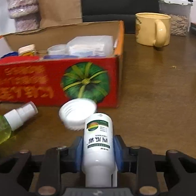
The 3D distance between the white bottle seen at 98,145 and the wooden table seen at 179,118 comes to 124 mm.
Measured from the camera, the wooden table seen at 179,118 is 194 mm away.
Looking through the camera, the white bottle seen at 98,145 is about 121 mm away.
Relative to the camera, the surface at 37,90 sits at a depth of 215 mm.
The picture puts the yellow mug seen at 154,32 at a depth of 380 mm.
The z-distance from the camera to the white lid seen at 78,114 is 188 mm.
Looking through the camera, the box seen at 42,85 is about 209 mm away.
